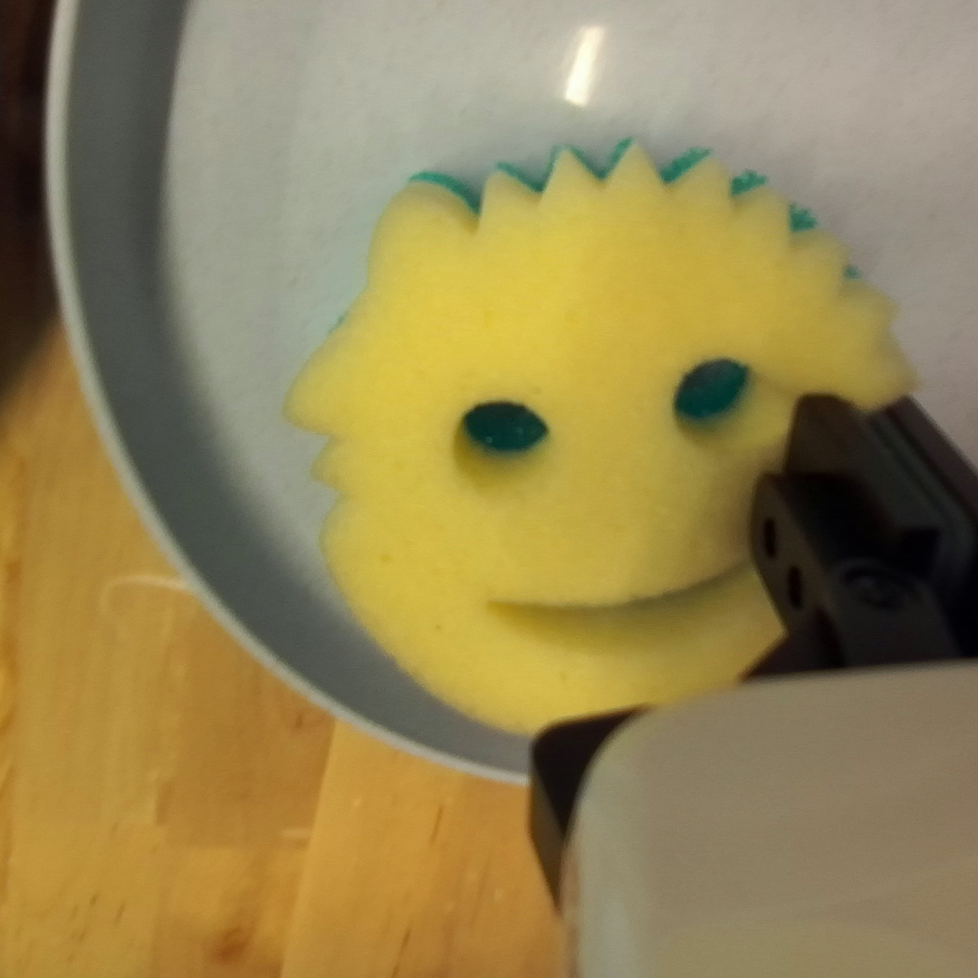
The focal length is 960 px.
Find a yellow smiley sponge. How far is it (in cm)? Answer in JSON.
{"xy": [601, 317], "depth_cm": 14.4}
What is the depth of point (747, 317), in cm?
14.5
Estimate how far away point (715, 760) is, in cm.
7.2
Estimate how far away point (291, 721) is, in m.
0.23
